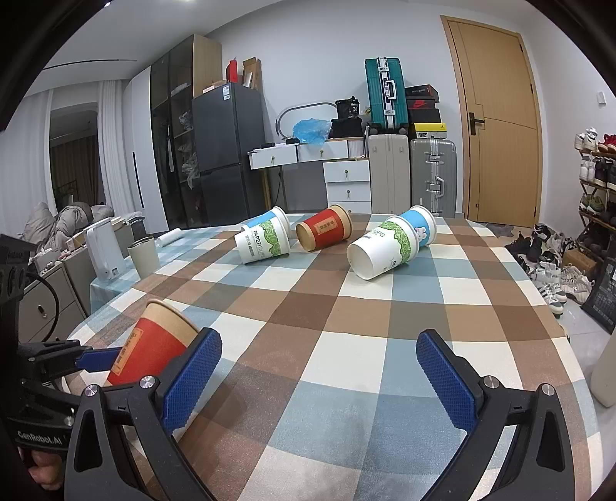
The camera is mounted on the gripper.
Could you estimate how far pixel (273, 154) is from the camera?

approximately 72.5 inches

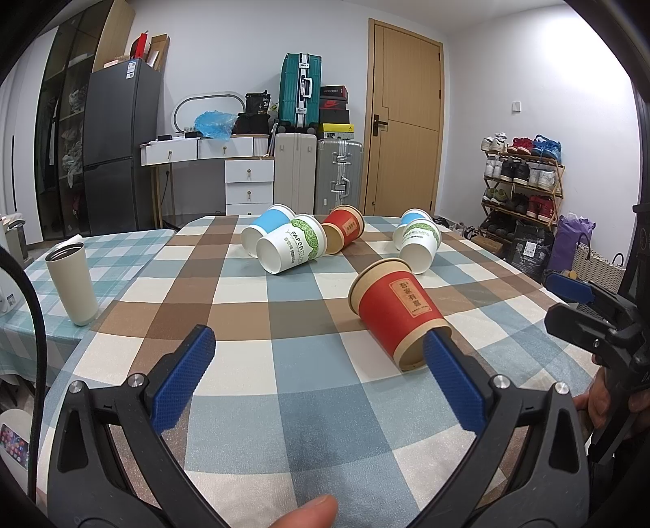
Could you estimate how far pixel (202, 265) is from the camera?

approximately 15.4 inches

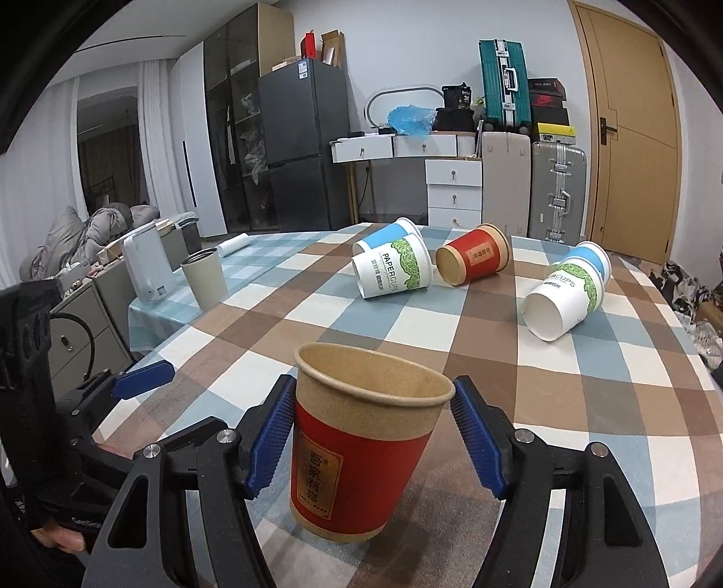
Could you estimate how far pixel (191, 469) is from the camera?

approximately 2.4 inches

